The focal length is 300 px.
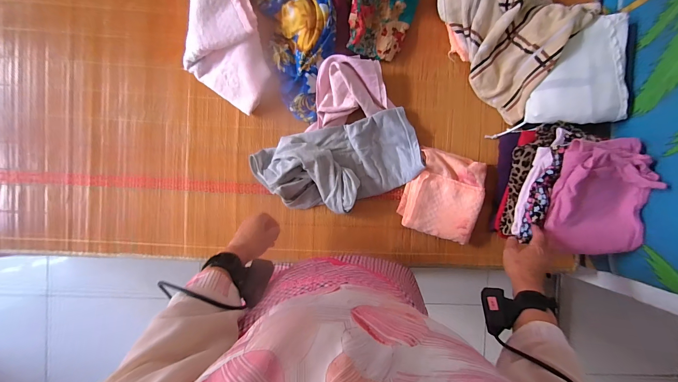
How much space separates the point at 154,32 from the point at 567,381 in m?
0.971

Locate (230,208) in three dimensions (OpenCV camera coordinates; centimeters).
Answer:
(-25.3, 4.0, 70.2)

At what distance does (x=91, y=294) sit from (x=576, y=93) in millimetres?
1923

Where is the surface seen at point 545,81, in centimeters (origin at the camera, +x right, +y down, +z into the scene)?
(42.7, -22.6, 62.3)

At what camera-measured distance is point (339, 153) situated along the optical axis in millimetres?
697

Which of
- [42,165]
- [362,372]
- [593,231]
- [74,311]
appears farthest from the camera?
[74,311]

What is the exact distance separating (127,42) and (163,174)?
31.7cm

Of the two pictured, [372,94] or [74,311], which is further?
[74,311]

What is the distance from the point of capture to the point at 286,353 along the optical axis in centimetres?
21.9

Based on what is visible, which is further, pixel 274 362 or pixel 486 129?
pixel 486 129

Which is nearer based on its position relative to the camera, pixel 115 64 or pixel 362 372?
pixel 362 372

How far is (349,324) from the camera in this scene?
0.833 ft

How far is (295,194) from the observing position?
0.677m

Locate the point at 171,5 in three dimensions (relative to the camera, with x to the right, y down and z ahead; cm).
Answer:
(-39.1, -43.1, 70.3)

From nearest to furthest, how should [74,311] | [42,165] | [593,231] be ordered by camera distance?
[593,231]
[42,165]
[74,311]

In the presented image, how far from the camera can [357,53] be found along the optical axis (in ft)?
2.225

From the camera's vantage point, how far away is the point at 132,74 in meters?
0.702

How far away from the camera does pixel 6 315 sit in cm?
127.7

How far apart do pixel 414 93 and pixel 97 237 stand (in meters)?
0.807

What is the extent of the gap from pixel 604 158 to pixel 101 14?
109.6 cm

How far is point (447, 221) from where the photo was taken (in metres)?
0.689

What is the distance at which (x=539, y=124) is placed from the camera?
656 millimetres

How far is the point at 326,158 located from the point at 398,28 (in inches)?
13.37
